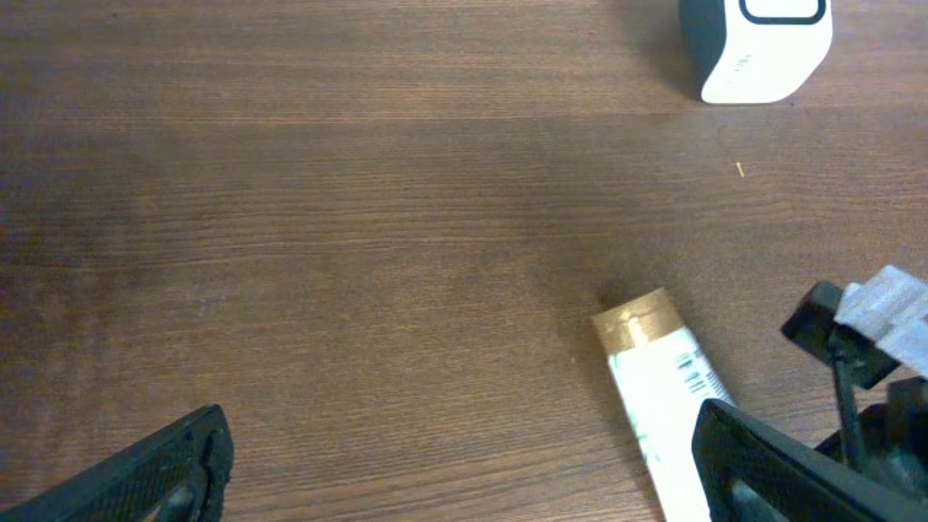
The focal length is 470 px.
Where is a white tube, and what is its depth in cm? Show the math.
Pixel: (664, 377)
Opposite edges: (631, 424), (724, 389)
Size in the image = sqrt((724 - 631)^2 + (424 - 389)^2) = 99 px
Real size: about 5.8 cm
Depth = focal length * real size / size in the image = 470 * 5.8 / 99 = 27.5 cm
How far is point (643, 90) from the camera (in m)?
0.402
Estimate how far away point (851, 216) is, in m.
0.376
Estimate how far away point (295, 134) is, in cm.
35.5
